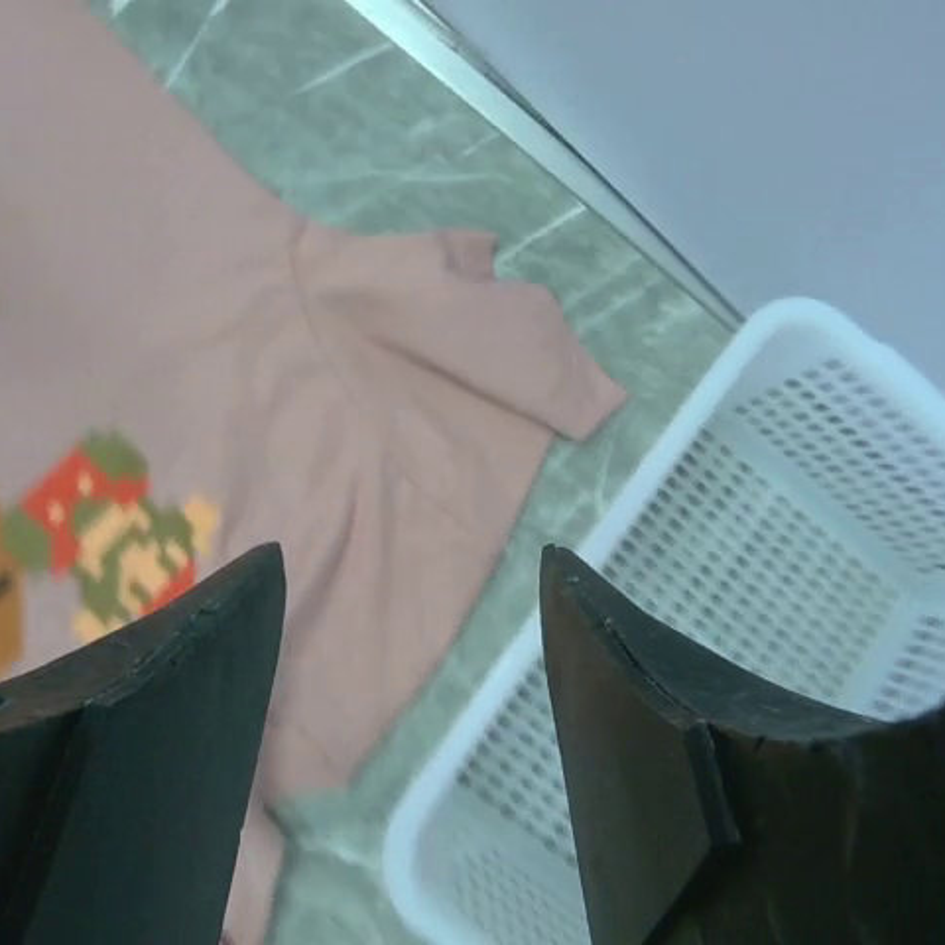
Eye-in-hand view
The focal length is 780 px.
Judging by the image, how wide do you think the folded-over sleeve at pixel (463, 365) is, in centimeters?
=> about 11.4cm
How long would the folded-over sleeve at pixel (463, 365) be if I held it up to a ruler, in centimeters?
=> about 18.1cm
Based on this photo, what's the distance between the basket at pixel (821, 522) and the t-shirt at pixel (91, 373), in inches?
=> about 17.1in
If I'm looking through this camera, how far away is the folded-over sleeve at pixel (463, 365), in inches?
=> about 17.5in
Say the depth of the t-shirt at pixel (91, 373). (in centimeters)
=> about 40.9cm
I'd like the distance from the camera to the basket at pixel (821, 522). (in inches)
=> about 18.7in
